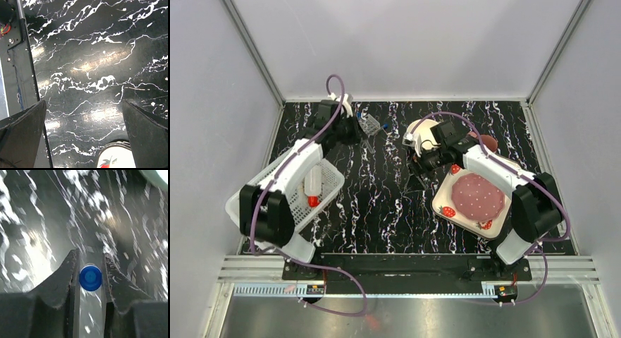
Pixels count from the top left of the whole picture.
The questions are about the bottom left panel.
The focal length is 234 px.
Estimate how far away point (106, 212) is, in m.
0.35
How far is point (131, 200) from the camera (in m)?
0.37
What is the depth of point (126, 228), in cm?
37.2
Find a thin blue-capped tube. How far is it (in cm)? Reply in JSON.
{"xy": [91, 277], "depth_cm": 12.3}
